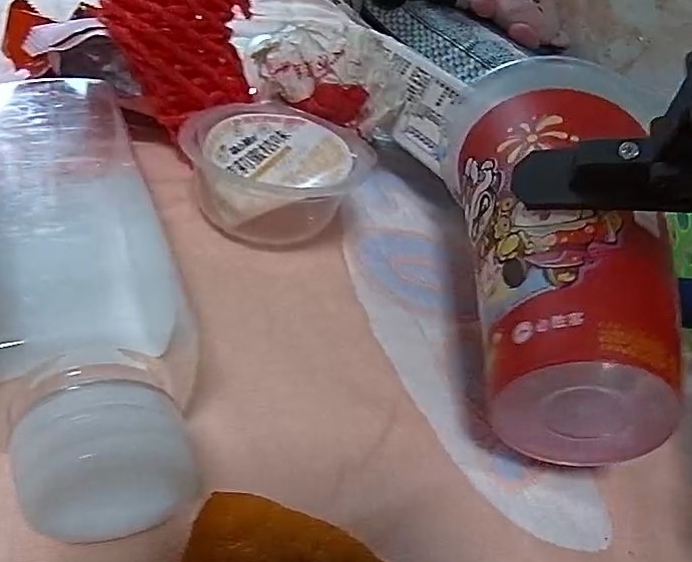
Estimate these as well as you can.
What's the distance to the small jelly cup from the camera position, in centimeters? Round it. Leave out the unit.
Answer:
23
